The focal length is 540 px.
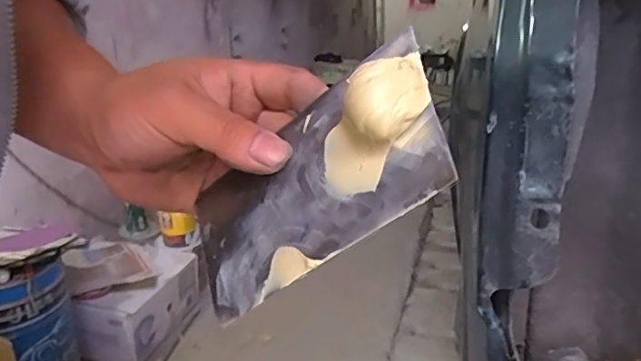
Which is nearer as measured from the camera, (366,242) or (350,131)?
(350,131)

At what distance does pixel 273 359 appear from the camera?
1.471m

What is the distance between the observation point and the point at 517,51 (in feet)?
0.910

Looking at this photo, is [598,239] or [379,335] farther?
[379,335]

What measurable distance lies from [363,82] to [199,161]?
0.108 metres

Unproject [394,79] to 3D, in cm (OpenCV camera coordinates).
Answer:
(2.9, -3.9, 21.0)

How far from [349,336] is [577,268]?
120.8 cm

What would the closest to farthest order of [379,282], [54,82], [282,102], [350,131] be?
[350,131] → [282,102] → [54,82] → [379,282]

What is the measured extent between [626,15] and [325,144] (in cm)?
20.3

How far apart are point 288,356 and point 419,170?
54.06 inches

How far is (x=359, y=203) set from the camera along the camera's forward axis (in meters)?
0.217

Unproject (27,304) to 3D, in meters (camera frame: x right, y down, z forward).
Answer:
(-0.607, 0.257, 1.128)

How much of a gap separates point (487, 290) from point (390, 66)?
162 mm

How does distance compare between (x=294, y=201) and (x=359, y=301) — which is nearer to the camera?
(x=294, y=201)

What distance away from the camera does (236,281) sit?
0.246m

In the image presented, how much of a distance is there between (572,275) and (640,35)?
16.0 centimetres

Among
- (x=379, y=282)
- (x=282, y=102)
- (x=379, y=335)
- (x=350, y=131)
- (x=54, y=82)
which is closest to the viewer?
(x=350, y=131)

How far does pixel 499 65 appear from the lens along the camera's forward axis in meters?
0.286

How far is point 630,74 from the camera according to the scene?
12.39 inches

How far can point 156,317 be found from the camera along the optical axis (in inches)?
58.57

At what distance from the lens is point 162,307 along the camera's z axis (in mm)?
1522

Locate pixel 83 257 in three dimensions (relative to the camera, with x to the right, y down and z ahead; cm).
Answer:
(-68.9, 22.4, 158.7)

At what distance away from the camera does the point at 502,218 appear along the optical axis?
11.47 inches
